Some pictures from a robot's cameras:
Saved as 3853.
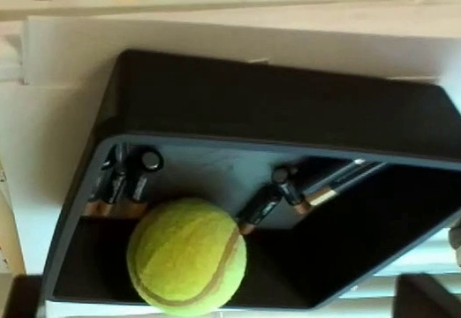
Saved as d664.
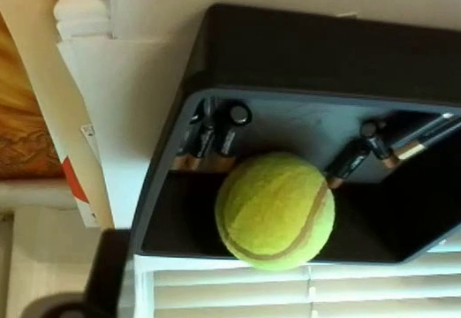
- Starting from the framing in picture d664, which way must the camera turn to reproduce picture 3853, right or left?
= right
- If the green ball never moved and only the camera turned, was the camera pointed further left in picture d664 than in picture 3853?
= yes
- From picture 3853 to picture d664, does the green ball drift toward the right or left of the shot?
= right
